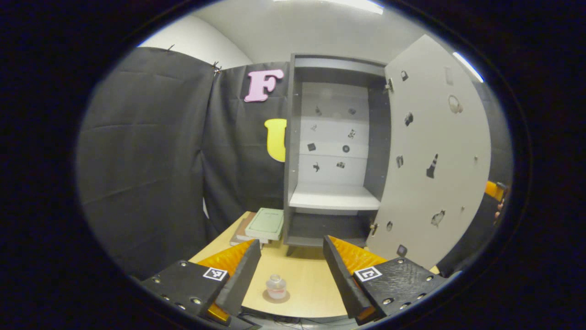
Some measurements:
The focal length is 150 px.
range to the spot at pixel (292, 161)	51.8 centimetres.
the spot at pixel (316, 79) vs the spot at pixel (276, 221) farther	The spot at pixel (276, 221).
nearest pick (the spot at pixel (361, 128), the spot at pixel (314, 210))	The spot at pixel (361, 128).
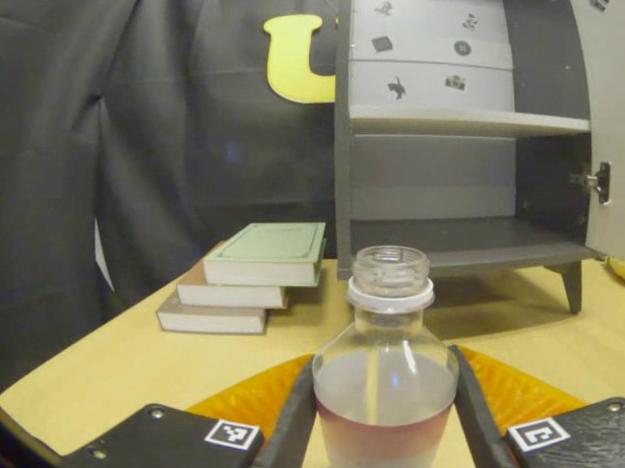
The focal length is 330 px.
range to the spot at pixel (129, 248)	89.7 centimetres.
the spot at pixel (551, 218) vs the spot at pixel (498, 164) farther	The spot at pixel (498, 164).
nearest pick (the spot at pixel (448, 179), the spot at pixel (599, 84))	The spot at pixel (599, 84).
